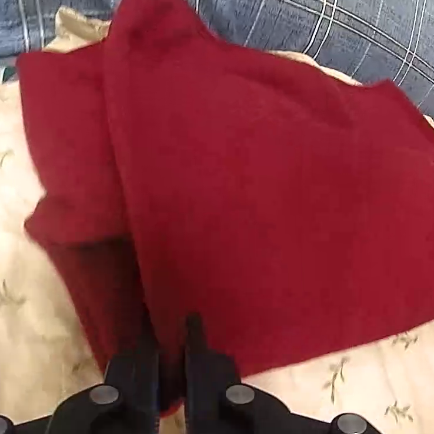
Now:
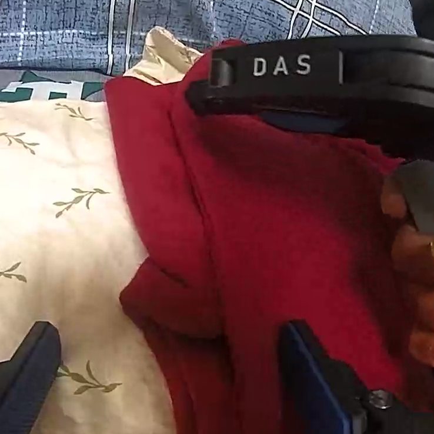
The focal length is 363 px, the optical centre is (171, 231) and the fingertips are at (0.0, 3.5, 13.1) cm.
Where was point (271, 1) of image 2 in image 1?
out of view
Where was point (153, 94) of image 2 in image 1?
[57, 64]
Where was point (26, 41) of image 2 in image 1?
out of view
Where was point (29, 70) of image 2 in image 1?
out of view
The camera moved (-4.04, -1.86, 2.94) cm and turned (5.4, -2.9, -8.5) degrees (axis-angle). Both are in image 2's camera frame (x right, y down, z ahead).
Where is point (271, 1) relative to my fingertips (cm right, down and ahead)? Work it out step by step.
In image 1: out of view, so can't triangulate
Depth by eye ~ 23.6 cm
Right of the camera ~ 7.9 cm
Down from the camera ~ -18.1 cm
Offset = (right, down, depth) - fingertips = (7.9, -18.1, 23.6) - (0.0, 3.5, 13.1) = (7.9, -21.6, 10.5) cm
Between the fingers? no
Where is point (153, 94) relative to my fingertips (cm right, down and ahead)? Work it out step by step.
In image 1: (57, 64)
Lens distortion: too large to triangulate
Depth by eye ~ 18.3 cm
Right of the camera ~ -1.0 cm
Down from the camera ~ -7.3 cm
Offset = (right, down, depth) - fingertips = (-1.0, -7.3, 18.3) - (0.0, 3.5, 13.1) = (-1.0, -10.8, 5.2) cm
Between the fingers? no
